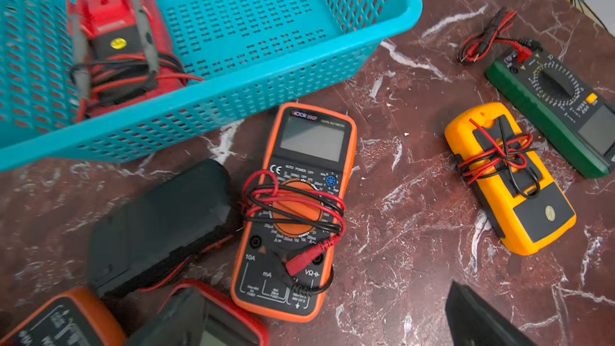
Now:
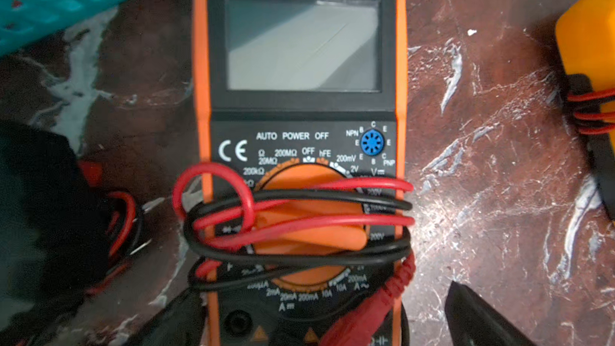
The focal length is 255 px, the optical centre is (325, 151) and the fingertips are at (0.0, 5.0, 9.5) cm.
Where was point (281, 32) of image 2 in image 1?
[304, 133]
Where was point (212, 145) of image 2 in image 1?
[268, 165]
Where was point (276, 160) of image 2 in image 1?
[290, 177]
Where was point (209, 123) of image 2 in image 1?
[269, 157]
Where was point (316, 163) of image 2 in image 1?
[305, 182]
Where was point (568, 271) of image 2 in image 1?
[476, 267]
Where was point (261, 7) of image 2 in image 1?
[300, 123]
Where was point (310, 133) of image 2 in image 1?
[306, 170]
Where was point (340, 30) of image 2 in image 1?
[328, 136]
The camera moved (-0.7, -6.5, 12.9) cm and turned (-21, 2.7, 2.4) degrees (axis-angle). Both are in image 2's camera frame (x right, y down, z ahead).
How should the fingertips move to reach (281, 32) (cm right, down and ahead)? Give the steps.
Match in image 1: (304, 133)
Lens distortion: small
Corrected for the turn = (304, 133) rotated by (21, -2.7, -2.4) degrees = (286, 33)
Disparity in x = 286 − 281 = 5 px, too small to triangulate
Depth by eye ≈ 9.2 cm
Right of the camera ≈ -1.6 cm
Down from the camera ≈ -4.0 cm
Offset = (right, down, depth) − fingertips = (-1.6, -4.0, 9.2) − (0.0, 5.0, 9.5) = (-1.6, -9.0, -0.3) cm
Is that point where the fingertips would close? no
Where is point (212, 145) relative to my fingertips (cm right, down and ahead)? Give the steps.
Match in image 1: (268, 165)
Lens distortion: small
Corrected for the turn = (268, 165) rotated by (21, -2.7, -2.4) degrees = (251, 71)
Disparity in y = 71 − 145 = -74 px
Pixels from centre = 71 − 151 = -80 px
Depth = (focal length × move down − pixels from centre × move ahead) ÷ disparity = (255 × (-6.5) − (-80) × 12.9) ÷ (-74) = (-1657.5 − (-1032)) ÷ (-74) = -625.5 ÷ (-74) = 8.5 cm
Right of the camera = (x − centre x) × depth ÷ focal length = (212 − 325) × 8.5 ÷ 255 = -3.8 cm
Down from the camera = (y − centre y) × depth ÷ focal length = (145 − 151) × 8.5 ÷ 255 = -0.2 cm
Offset = (right, down, depth) − fingertips = (-3.8, -0.2, 8.5) − (0.0, 5.0, 9.5) = (-3.8, -5.2, -1.0) cm
Is that point where the fingertips would close? no
